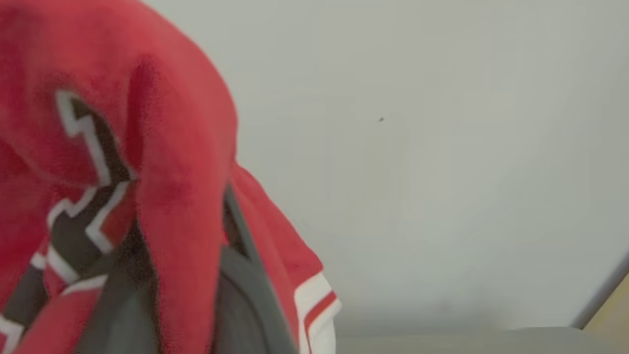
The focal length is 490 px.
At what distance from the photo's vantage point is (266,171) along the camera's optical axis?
439mm

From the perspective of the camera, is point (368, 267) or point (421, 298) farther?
point (421, 298)

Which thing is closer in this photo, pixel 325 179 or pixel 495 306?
pixel 325 179

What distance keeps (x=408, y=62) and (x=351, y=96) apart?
0.207ft

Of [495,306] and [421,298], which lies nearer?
[421,298]

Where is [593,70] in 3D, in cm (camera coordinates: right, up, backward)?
(31.1, 12.3, -62.2)

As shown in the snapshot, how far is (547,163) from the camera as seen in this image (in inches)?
26.65

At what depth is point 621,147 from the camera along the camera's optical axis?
2.462 ft

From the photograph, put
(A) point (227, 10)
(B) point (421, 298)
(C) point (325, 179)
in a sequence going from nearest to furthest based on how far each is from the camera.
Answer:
(A) point (227, 10) < (C) point (325, 179) < (B) point (421, 298)

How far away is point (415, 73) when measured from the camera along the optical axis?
0.47m

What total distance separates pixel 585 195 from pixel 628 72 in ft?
0.63

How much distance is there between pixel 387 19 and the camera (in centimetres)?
42.8

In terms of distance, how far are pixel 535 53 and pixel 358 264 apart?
0.940ft

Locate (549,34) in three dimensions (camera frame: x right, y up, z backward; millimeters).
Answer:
(236, 148, -552)

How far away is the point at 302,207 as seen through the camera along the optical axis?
0.48 m

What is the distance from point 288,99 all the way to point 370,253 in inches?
8.99

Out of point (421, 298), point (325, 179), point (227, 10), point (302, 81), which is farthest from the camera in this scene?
point (421, 298)

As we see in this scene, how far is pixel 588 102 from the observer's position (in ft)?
2.14

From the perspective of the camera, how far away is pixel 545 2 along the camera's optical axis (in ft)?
1.72

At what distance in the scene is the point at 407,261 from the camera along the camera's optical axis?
1.998 ft

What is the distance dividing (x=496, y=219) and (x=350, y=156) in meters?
0.27

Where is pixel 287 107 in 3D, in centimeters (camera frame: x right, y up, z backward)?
(-2.3, 5.9, -41.8)

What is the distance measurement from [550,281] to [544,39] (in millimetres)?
459
